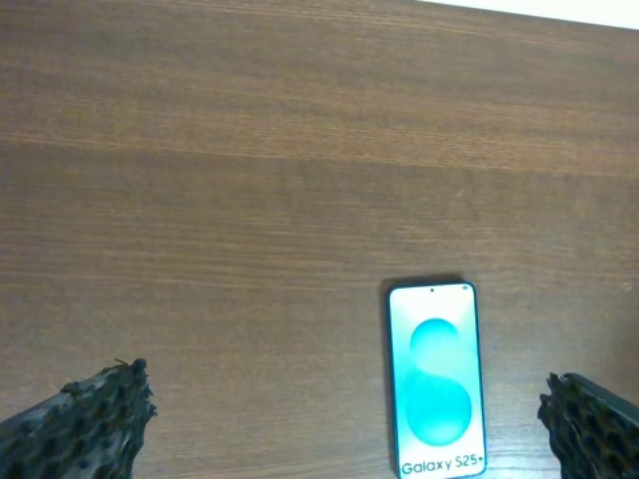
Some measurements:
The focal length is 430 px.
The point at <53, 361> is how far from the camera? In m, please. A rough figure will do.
0.33
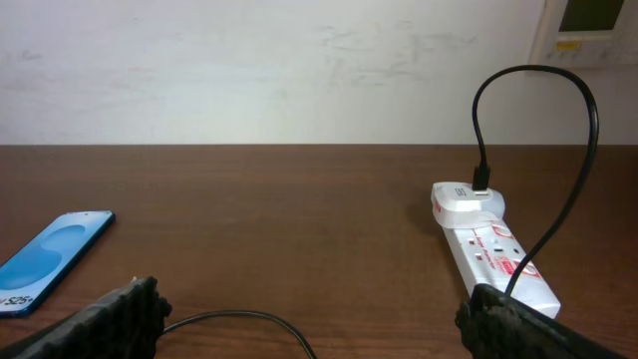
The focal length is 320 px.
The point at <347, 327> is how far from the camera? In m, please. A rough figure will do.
0.28
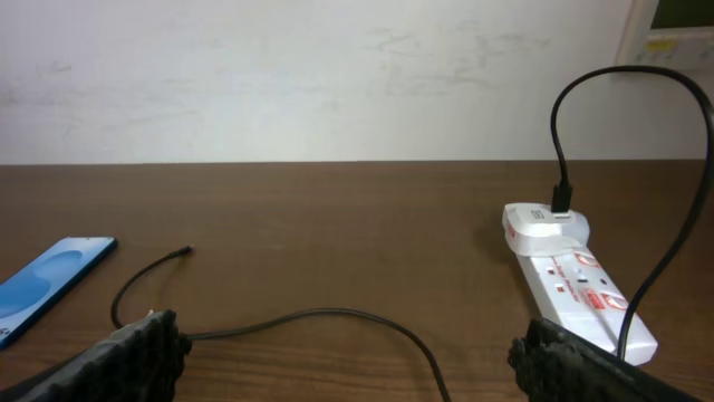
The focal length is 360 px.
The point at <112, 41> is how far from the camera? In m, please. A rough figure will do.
0.57
